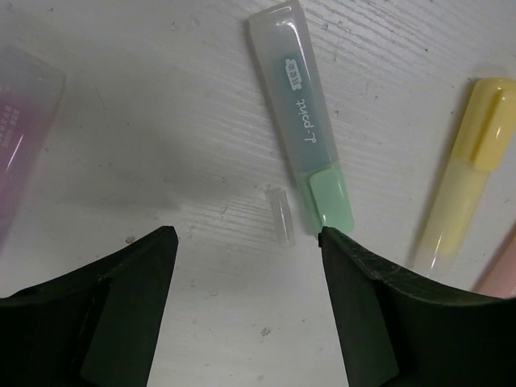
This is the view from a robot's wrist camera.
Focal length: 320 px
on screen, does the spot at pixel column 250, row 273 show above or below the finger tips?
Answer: The spot at pixel column 250, row 273 appears below the finger tips in the picture.
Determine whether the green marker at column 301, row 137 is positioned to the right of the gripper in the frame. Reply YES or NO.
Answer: YES
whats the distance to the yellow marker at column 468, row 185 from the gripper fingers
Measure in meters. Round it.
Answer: The fingertips are 0.12 m from the yellow marker at column 468, row 185.
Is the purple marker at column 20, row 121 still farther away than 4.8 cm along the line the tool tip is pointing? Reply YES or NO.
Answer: NO
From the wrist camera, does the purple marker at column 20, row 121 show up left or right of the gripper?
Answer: Hmm, left.
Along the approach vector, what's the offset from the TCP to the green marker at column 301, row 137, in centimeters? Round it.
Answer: Estimated 3 cm.
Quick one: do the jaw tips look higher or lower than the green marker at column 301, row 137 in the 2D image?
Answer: In the 2D image, the jaw tips appear lower than the green marker at column 301, row 137.
